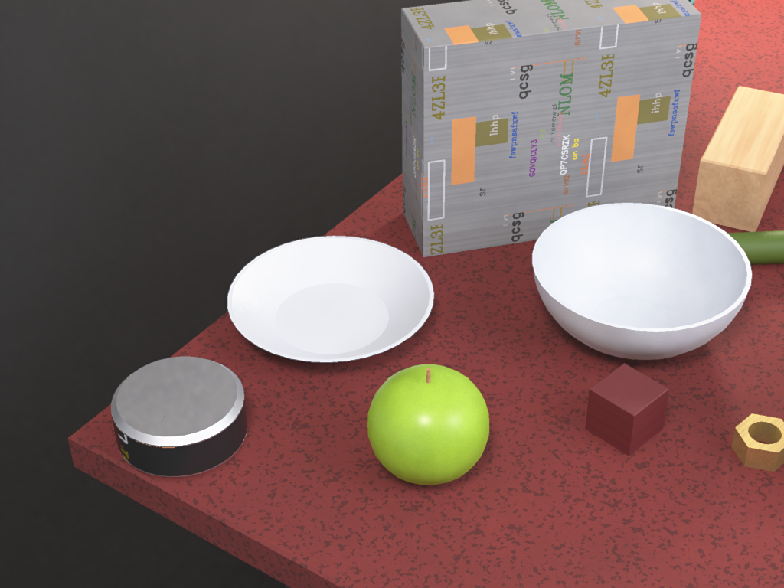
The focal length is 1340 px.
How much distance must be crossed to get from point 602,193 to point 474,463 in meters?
0.30

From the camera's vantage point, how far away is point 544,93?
971 millimetres

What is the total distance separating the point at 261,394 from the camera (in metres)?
0.91

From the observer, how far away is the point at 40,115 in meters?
1.16

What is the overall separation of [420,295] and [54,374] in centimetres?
48.3

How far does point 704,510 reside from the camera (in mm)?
823

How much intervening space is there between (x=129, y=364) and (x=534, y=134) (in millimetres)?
579

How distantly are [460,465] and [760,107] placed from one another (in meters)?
0.47

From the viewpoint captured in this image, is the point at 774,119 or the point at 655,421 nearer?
the point at 655,421

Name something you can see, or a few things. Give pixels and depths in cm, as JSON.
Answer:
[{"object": "nut", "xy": [756, 449], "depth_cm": 84.1}, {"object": "block", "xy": [742, 161], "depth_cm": 103.4}]

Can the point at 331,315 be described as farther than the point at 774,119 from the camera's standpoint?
No

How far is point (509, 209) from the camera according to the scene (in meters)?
1.03

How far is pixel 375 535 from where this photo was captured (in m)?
0.81

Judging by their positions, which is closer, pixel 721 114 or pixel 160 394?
pixel 160 394

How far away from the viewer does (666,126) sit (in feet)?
3.33

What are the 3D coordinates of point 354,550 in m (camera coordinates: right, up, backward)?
(-0.023, -0.153, -0.800)

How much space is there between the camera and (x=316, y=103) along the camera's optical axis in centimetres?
150.8

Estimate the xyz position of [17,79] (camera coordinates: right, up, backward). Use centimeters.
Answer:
(-31.3, 18.0, -112.4)
